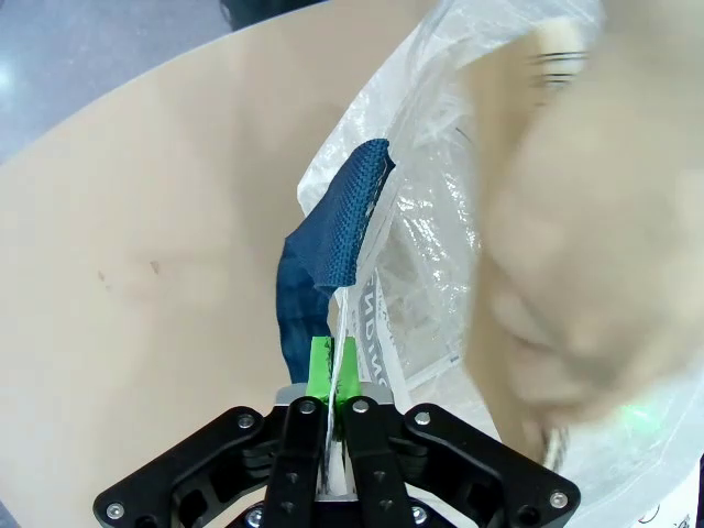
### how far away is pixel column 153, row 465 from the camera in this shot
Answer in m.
0.086

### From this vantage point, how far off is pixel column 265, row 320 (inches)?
14.7

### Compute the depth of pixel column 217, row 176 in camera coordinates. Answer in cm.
36.5

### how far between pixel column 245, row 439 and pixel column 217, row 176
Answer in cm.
32.1

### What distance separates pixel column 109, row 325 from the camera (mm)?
336

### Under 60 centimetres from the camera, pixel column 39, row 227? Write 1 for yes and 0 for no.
1

